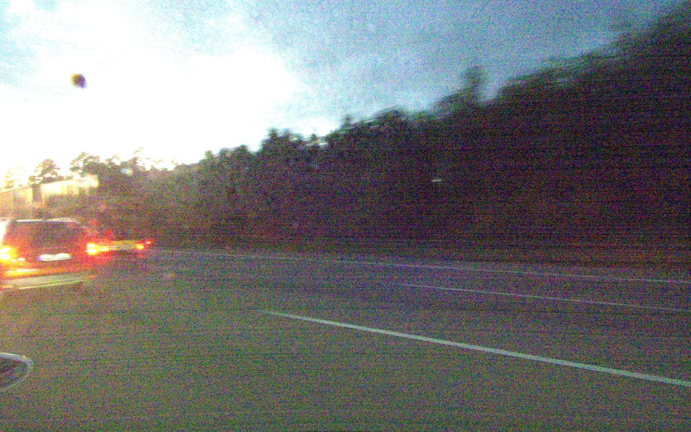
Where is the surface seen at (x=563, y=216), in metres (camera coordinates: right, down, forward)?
(14.01, -0.37, 22.80)

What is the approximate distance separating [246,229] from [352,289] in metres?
43.5

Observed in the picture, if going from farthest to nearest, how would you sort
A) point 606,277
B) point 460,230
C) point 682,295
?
point 460,230 > point 606,277 > point 682,295

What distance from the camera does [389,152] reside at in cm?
3620

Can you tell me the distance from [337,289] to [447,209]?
2250 centimetres

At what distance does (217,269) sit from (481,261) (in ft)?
34.7

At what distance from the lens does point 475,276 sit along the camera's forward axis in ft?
34.4

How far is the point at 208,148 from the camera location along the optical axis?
61.1m

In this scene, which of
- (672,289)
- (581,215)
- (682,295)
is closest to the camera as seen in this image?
(682,295)

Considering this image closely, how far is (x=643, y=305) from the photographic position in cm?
668

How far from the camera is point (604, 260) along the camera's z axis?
12.9 metres

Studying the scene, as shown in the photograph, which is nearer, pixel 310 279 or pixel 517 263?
pixel 310 279

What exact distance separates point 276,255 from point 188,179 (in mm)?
43051

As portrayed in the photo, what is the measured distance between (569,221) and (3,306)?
26.1m

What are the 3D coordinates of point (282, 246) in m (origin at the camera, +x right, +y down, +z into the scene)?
(-4.27, 1.57, 23.89)

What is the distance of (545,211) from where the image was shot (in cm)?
2366

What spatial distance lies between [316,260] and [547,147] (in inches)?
857

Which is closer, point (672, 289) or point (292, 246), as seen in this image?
point (672, 289)

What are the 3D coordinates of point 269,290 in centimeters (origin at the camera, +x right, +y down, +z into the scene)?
(-178, 152, 824)

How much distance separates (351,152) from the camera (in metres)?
44.8

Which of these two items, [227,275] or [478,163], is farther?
[478,163]

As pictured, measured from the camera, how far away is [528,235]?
2650 centimetres

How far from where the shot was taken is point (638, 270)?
11.9 meters
